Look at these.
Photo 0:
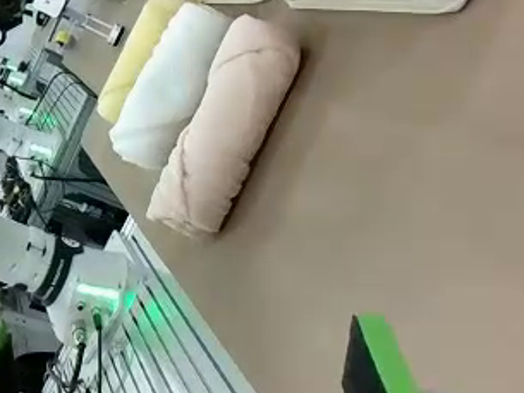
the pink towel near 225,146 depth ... 22.2 inches
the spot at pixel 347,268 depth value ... 17.3 inches
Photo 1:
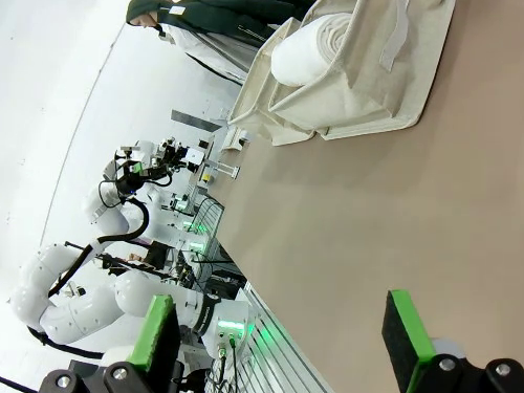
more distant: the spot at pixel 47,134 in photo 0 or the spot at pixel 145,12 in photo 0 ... the spot at pixel 47,134 in photo 0
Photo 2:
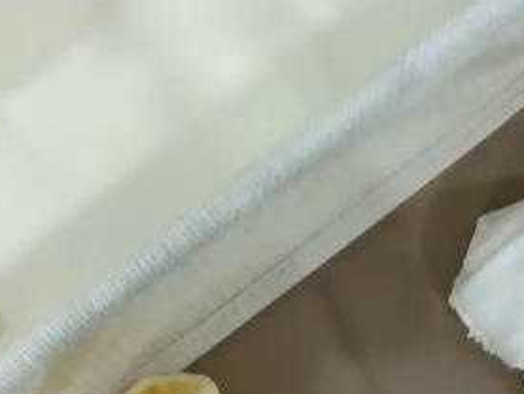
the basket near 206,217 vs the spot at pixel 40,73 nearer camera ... the basket near 206,217
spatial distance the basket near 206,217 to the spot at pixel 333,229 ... 5.0 inches
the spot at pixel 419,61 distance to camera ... 5.3 inches
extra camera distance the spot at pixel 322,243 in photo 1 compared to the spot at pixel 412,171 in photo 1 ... 5.6 inches
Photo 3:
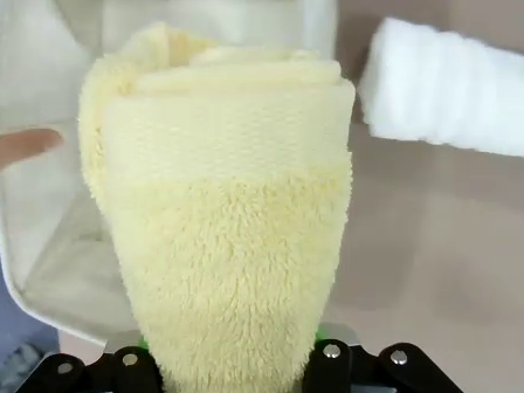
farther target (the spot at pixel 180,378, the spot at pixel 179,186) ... the spot at pixel 180,378
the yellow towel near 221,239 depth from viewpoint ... 3.5 inches
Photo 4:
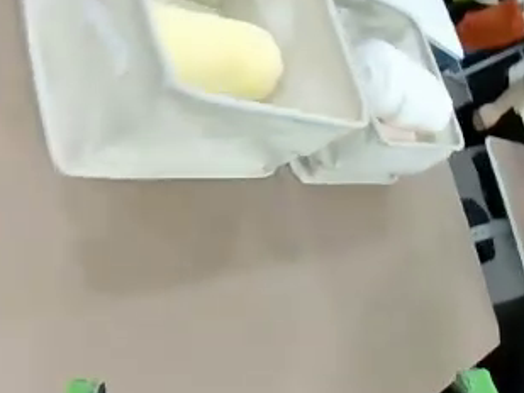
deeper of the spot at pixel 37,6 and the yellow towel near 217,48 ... the yellow towel near 217,48
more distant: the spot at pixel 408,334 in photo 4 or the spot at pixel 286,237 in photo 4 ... the spot at pixel 408,334 in photo 4
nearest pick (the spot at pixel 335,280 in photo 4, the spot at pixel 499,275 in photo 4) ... the spot at pixel 335,280 in photo 4
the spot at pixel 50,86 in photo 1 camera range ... 160.3 inches
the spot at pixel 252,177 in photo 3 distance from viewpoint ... 3.4 inches
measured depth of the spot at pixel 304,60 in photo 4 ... 24.8 inches
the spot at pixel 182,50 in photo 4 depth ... 19.9 inches
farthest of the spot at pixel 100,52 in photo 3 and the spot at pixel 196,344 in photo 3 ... the spot at pixel 100,52 in photo 3
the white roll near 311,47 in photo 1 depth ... 18.1 inches
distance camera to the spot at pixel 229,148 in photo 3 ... 3.2 inches
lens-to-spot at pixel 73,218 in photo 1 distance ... 165.8 inches
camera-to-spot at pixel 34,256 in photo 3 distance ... 12.3 inches
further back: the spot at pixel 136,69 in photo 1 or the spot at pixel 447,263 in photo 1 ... the spot at pixel 136,69 in photo 1
